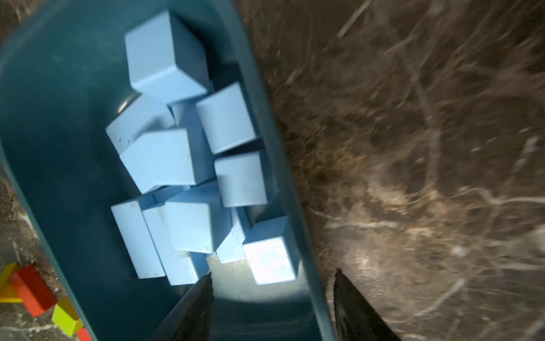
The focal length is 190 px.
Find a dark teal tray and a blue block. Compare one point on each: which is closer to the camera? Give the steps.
Dark teal tray: at (65, 87), depth ≈ 12.1 cm
Blue block: at (165, 52), depth ≈ 9.5 cm
Depths: 9.5 < 12.1
Closer to the camera: blue block
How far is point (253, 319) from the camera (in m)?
0.177
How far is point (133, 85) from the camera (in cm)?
10.2
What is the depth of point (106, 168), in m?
0.156
